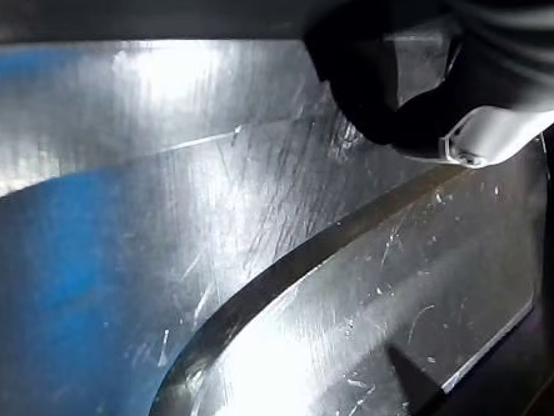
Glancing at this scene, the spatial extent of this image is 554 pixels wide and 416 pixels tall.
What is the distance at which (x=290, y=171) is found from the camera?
11.1 centimetres

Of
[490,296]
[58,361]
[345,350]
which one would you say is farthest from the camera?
[490,296]

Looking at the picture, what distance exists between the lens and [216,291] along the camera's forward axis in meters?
0.102

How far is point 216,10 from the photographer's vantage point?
85 mm

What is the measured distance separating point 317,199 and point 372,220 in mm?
24

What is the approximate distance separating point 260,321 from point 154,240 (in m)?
0.037

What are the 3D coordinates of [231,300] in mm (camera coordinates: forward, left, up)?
(107, 12, -26)

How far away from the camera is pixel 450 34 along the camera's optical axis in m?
0.113

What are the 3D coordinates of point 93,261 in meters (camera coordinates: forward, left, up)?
(0.089, 0.042, -0.012)

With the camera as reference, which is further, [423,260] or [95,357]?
[423,260]

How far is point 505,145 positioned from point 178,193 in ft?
0.265

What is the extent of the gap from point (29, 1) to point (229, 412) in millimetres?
101

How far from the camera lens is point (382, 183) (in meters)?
0.129

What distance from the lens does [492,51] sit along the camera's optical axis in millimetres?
71

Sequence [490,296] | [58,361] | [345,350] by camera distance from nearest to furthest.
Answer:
[58,361], [345,350], [490,296]

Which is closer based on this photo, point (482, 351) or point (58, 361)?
point (58, 361)

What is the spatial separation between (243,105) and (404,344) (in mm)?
100

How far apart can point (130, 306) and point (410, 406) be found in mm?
105

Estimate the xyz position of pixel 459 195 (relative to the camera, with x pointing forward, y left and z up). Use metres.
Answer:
(0.153, -0.075, 0.005)

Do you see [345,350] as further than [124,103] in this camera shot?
Yes

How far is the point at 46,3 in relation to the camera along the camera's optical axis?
0.219ft

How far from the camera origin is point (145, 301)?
0.309 feet

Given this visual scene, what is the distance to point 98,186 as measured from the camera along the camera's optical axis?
8.9 centimetres
